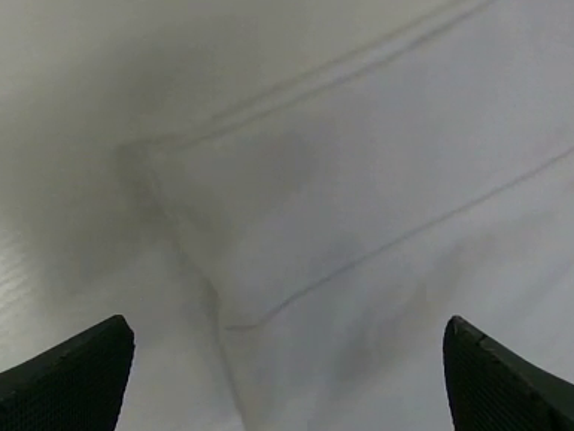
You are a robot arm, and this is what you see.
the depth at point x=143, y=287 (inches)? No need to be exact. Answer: 8
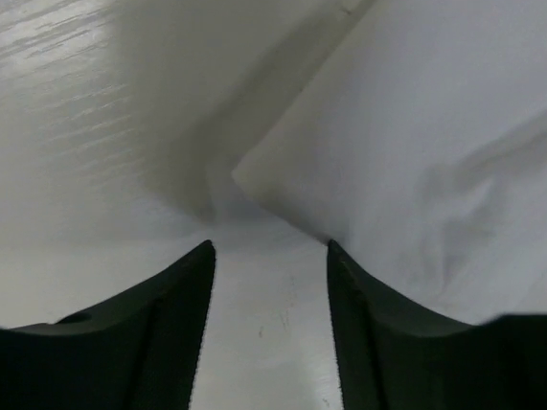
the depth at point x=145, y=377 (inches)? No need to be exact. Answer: 3
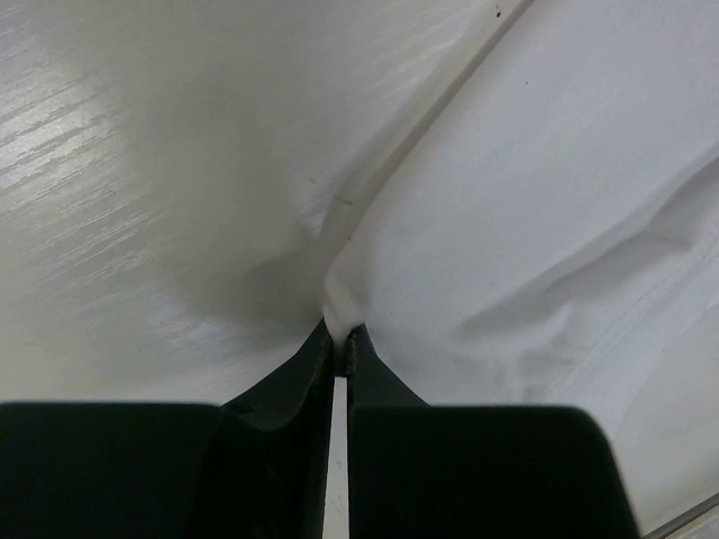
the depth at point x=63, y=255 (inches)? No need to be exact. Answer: 4
